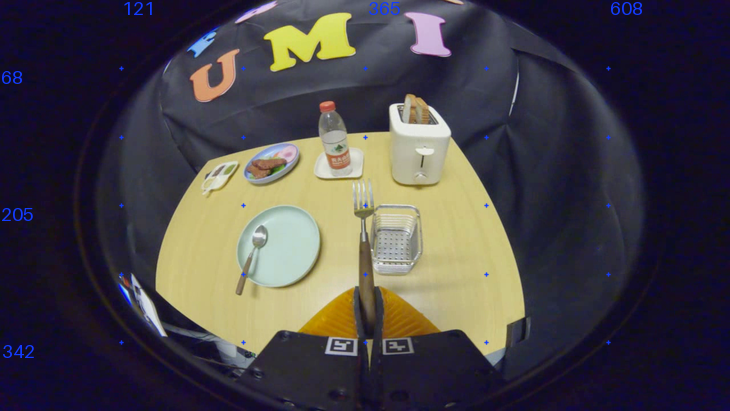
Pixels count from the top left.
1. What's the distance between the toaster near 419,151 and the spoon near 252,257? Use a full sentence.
Between the toaster near 419,151 and the spoon near 252,257, the distance is 41.9 centimetres.
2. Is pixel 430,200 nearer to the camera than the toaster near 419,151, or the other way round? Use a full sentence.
Between the toaster near 419,151 and pixel 430,200, the lens is nearest to the toaster near 419,151.
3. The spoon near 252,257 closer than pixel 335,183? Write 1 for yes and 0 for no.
1
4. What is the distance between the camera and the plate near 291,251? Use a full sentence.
The depth of the plate near 291,251 is 34.2 centimetres.
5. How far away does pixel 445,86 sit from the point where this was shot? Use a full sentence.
The photo places pixel 445,86 at a depth of 51.2 centimetres.
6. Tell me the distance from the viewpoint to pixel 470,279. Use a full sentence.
The range from the camera to pixel 470,279 is 28.2 centimetres.
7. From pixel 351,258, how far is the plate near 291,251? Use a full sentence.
In the real scene, pixel 351,258 and the plate near 291,251 are separated by 12.5 centimetres, point to point.
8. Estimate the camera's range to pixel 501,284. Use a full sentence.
The distance between the camera and pixel 501,284 comes out to 26.0 centimetres.
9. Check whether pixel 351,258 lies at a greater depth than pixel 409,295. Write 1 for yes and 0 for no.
1
